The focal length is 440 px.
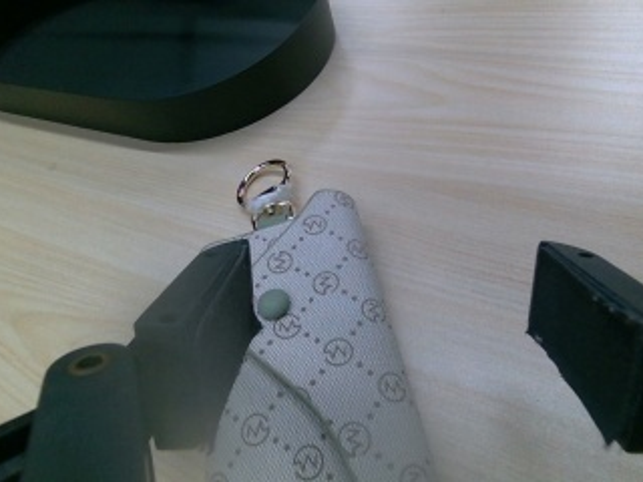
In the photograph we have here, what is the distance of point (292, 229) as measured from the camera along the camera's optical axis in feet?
0.513

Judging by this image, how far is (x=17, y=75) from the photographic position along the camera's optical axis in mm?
337

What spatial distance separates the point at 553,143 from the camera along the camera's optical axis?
0.600ft

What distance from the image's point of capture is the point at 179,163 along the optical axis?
0.235m

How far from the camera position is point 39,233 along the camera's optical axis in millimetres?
231

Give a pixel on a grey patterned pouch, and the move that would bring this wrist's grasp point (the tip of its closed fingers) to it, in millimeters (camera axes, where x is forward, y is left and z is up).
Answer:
(330, 382), offset (10, 14, -33)

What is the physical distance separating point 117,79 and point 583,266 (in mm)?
305

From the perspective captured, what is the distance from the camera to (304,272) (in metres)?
0.146

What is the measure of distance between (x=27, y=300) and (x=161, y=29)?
213 millimetres

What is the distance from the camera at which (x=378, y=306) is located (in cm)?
13.9

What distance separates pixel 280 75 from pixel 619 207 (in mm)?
169

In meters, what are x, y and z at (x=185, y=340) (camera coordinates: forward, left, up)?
(0.068, 0.020, -0.015)

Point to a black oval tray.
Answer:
(127,95)

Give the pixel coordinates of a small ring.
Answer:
(264, 181)

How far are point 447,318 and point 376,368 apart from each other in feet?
0.137

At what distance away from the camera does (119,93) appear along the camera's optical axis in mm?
285

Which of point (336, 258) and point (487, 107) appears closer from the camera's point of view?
point (336, 258)

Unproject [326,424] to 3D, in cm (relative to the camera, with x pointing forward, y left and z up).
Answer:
(11.4, -0.2, -4.8)

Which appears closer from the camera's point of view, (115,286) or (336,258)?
(336,258)

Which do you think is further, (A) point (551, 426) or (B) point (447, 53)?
(B) point (447, 53)
